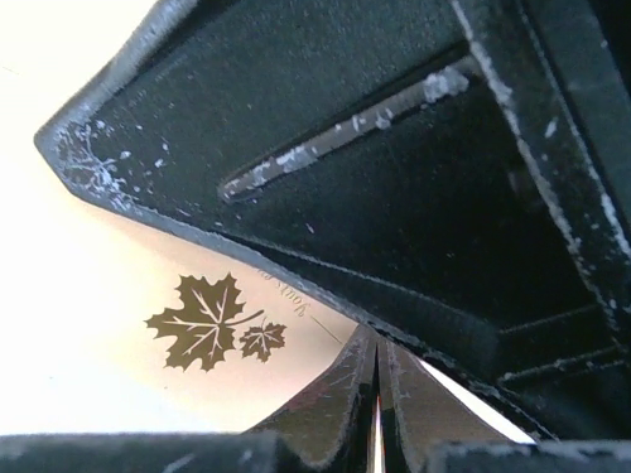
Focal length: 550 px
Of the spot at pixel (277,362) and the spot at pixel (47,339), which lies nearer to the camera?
the spot at pixel (47,339)
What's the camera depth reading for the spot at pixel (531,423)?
roughly 68mm
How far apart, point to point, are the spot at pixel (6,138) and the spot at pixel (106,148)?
roughly 30mm
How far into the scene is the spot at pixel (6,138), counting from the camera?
roughly 108mm
